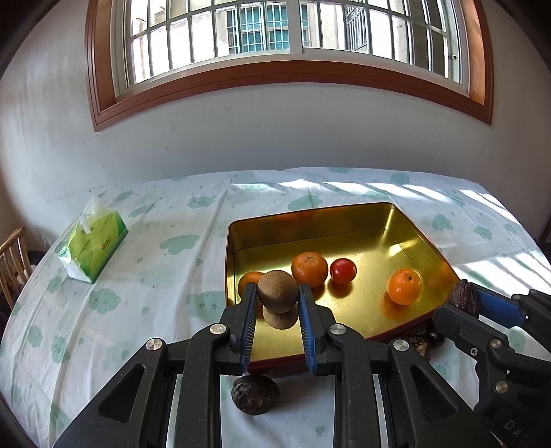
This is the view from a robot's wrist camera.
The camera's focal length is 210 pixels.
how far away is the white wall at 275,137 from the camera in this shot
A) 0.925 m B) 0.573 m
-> B) 0.573 m
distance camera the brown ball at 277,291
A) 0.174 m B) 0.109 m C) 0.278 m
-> B) 0.109 m
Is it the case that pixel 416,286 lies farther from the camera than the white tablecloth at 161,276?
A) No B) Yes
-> A) No
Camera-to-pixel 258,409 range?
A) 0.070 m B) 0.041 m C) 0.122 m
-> C) 0.122 m
